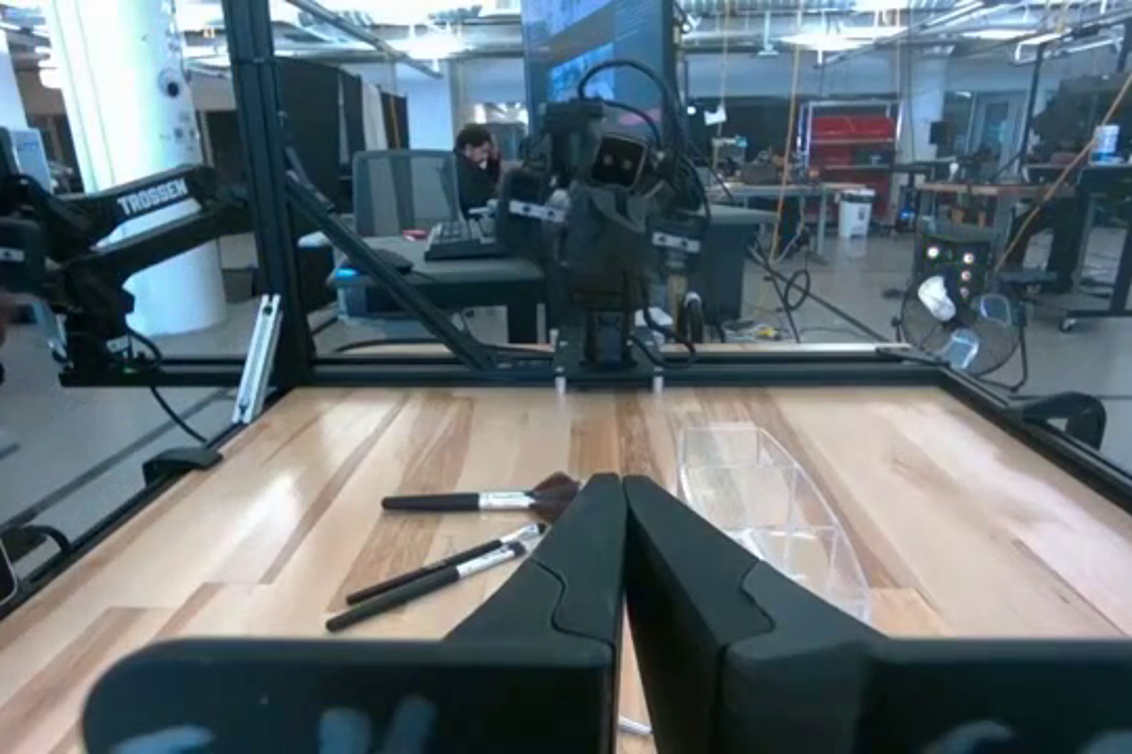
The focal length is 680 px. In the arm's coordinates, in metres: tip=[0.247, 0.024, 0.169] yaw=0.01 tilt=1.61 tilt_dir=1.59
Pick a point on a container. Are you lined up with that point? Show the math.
Container: pixel (751, 491)
Spot straight below the gripper: below the picture
Gap right in the picture ≈ 0.142 m
Gap up in the picture ≈ 0.369 m
Picture right, in the arm's axes = (cos(yaw), sin(yaw)) = (cos(0.01), sin(0.01)) = (1.000, 0.010)
Picture up, in the arm's axes = (-sin(yaw), cos(yaw)) = (-0.010, 1.000)
Move = gap right · picture right + gap up · picture up = 0.142 · (1.000, 0.010) + 0.369 · (-0.010, 1.000) = (0.138, 0.370) m
New position = tip + move = (0.247, 0.024) + (0.138, 0.370) = (0.385, 0.394) m
Distance to move = √(0.138² + 0.370²) = 0.395 m
Lined up (within 0.02 m)? 0.395 ≥ 0.02, so no
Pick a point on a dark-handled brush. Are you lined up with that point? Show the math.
Dark-handled brush: pixel (541, 501)
Spot straight below the gripper: below the picture
Gap right in the picture ≈ -0.017 m
Gap up in the picture ≈ 0.350 m
Picture right, in the arm's axes = (cos(yaw), sin(yaw)) = (cos(0.01), sin(0.01)) = (1.000, 0.010)
Picture up, in the arm's axes = (-sin(yaw), cos(yaw)) = (-0.010, 1.000)
Move = gap right · picture right + gap up · picture up = -0.017 · (1.000, 0.010) + 0.350 · (-0.010, 1.000) = (-0.021, 0.350) m
New position = tip + move = (0.247, 0.024) + (-0.021, 0.350) = (0.226, 0.374) m
Distance to move = √((-0.021)² + 0.350²) = 0.351 m
Lined up (within 0.02 m)? 0.351 ≥ 0.02, so no
